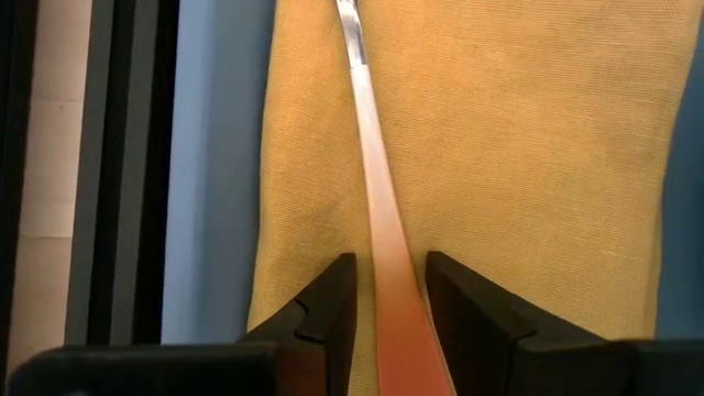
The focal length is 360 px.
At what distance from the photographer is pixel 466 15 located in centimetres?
10.6

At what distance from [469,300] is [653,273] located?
0.225 feet

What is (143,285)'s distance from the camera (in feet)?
0.312

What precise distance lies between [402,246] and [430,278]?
0.013 meters

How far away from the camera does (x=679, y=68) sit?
102 millimetres

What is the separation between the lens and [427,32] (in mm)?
105

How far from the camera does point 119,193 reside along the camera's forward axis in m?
0.094

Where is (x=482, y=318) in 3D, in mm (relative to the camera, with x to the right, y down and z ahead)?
(25, 23, 68)

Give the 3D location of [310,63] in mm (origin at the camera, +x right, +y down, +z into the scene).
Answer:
(-13, -40, 103)

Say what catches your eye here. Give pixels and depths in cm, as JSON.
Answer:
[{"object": "orange-handled fork", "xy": [380, 232], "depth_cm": 9.9}]

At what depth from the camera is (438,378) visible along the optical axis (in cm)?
9.7

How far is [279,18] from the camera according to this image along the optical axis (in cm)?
10.3

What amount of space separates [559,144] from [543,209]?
0.065ft

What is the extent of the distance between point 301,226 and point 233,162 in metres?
0.026

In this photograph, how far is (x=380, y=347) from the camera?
9.7cm
